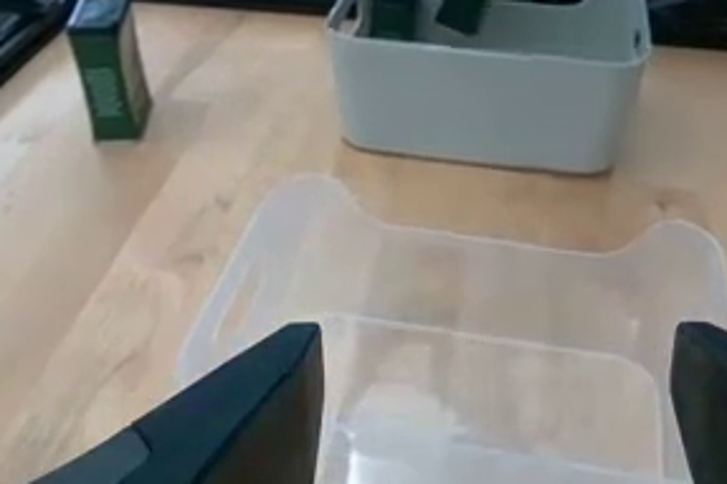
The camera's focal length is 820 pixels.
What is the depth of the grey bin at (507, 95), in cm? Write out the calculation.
True size: about 17.8 cm
Edges: (332, 57), (638, 79)
Size in the image = sqrt((638 - 332)^2 + (79 - 57)^2) = 307 px
Distance from the camera = focal length * true size / size in the image = 820 * 17.8 / 307 = 47.5 cm
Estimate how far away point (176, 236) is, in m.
0.463
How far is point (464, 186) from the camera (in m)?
0.510
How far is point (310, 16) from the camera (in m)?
0.693
